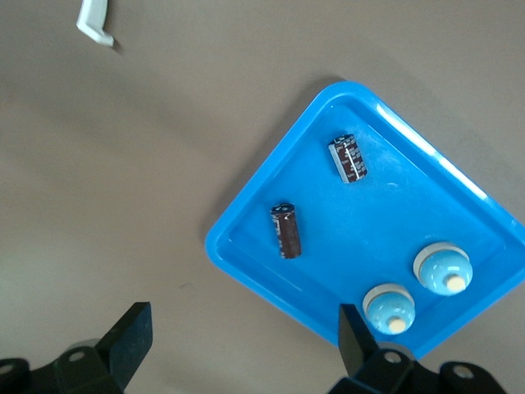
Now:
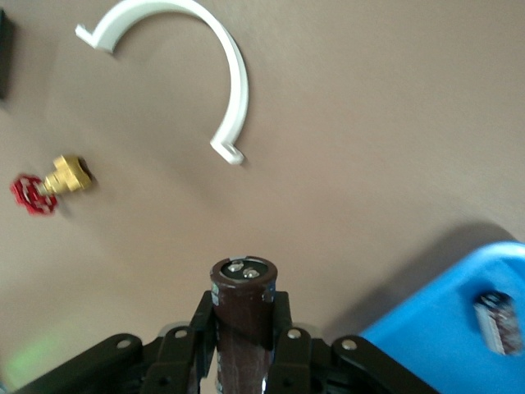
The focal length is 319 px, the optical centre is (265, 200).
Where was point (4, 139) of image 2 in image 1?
out of view
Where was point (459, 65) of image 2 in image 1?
out of view
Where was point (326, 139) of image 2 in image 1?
[186, 11]
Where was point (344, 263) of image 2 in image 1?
[223, 132]
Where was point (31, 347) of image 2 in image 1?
out of view
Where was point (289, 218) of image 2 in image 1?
[168, 96]
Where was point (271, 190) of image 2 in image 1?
[147, 69]
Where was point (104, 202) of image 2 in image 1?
out of view
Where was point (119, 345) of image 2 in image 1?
on the gripper
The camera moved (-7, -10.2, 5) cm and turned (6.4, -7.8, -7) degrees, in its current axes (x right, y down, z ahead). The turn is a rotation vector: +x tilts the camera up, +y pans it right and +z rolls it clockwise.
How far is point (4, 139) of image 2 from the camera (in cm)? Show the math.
Match in image 1: out of view, so can't triangulate
Estimated depth ≈ 38.0 cm
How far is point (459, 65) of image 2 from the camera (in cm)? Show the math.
Match in image 1: out of view, so can't triangulate
Estimated depth ≈ 25.8 cm
